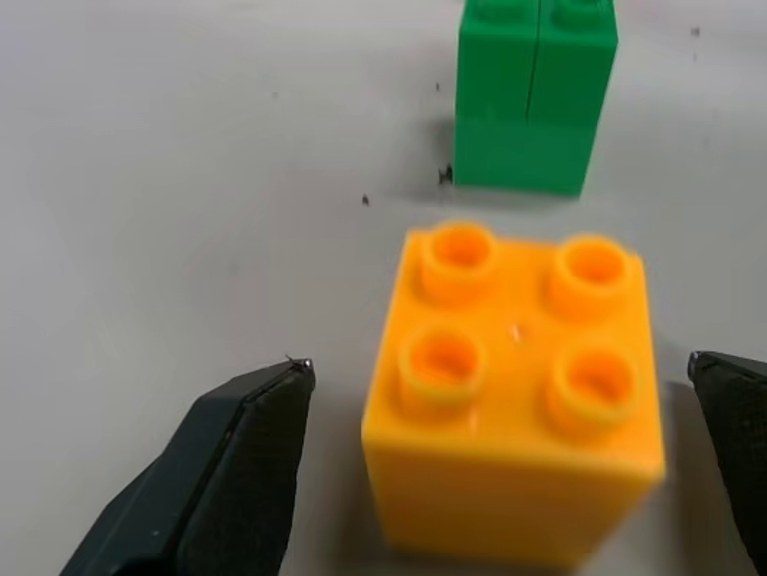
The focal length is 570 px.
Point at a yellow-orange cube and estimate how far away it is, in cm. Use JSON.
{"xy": [513, 425], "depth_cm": 6.4}
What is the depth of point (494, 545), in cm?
8.2
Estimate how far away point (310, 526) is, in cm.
9.1
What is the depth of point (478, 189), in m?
0.142
